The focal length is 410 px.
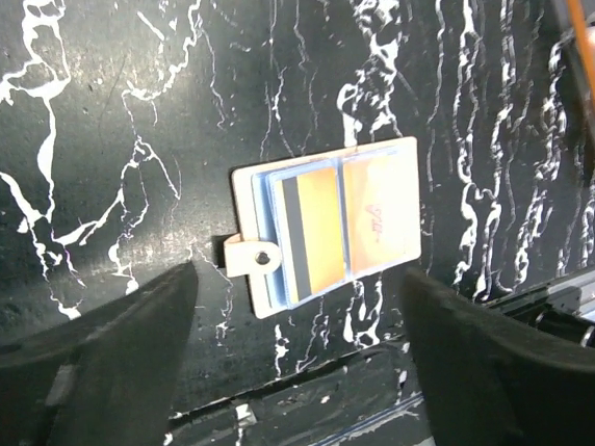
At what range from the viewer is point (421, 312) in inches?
4.72

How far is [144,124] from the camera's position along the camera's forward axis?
22.6 cm

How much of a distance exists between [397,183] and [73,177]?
22.3 centimetres

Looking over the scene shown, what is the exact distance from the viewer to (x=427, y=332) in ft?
0.378

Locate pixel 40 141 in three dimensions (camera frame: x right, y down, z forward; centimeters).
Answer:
(-12.7, -4.0, 20.2)

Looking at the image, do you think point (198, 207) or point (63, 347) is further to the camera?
point (198, 207)

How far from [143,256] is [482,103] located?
1.063 feet

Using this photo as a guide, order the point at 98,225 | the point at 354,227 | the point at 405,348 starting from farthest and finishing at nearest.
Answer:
1. the point at 405,348
2. the point at 354,227
3. the point at 98,225

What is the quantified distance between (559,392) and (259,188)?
0.726 feet

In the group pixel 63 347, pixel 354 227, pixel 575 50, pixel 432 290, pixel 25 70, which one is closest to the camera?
pixel 63 347

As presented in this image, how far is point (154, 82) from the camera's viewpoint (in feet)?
0.738

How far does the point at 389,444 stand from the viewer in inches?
15.23

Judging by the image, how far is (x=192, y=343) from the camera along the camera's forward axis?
26.3 centimetres

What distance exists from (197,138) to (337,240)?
4.85 inches

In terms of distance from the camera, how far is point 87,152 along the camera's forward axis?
8.41 inches

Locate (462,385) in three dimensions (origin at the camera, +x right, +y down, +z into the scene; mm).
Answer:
(37, 36, 90)

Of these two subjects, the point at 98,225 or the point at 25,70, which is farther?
the point at 98,225

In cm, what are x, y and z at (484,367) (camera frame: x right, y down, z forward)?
(3.7, 2.8, 7.9)

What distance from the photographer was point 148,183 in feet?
0.762

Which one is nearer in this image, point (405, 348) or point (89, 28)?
point (89, 28)

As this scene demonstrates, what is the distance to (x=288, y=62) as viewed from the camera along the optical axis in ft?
0.871

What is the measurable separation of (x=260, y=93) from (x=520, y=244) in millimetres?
354

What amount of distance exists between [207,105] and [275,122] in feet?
0.152
